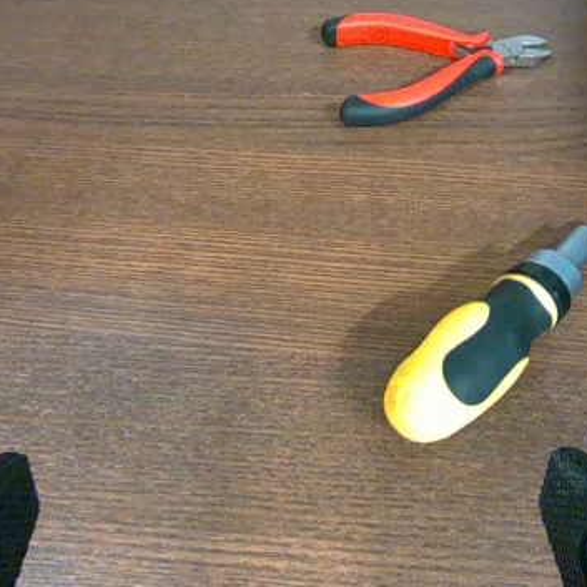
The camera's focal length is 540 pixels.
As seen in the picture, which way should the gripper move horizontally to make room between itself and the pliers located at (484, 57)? Left
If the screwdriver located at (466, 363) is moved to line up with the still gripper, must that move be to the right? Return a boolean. False
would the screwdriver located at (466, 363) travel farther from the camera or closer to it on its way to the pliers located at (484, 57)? Farther
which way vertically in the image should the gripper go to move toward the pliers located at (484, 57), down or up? Up
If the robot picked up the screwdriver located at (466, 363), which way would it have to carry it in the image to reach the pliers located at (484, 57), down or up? Up
